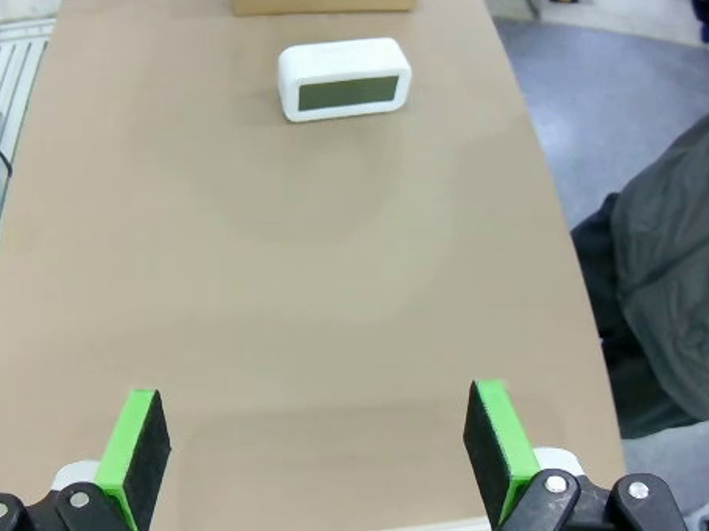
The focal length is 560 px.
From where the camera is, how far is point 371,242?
0.550 metres

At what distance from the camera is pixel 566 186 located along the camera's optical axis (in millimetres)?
1779

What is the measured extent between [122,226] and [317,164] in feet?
0.684

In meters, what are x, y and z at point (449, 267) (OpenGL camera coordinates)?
(0.093, -0.002, -0.549)

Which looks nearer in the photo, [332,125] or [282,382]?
[282,382]

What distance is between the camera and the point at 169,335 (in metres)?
0.482

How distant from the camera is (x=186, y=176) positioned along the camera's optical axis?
1.825ft

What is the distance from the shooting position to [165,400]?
45.6 centimetres

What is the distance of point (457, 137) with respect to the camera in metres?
0.622

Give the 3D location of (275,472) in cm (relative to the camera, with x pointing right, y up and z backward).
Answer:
(-6.3, -17.1, -44.4)

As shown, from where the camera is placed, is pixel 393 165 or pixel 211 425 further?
pixel 393 165

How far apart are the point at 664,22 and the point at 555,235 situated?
8.221ft

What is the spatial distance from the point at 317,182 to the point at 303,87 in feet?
0.323

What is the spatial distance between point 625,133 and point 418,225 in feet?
5.691

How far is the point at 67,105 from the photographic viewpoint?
0.579 meters

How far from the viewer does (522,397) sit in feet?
1.639

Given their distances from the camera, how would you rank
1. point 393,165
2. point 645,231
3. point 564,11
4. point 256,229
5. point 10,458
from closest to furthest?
point 10,458 → point 256,229 → point 393,165 → point 645,231 → point 564,11

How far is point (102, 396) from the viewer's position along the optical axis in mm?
450

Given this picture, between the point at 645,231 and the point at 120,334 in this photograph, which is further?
the point at 645,231

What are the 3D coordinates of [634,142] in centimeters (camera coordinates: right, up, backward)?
(105.9, 44.6, -192.4)

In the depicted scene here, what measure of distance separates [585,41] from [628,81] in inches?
10.04

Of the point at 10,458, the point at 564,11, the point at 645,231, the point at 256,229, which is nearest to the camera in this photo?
the point at 10,458

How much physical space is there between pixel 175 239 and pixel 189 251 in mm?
20
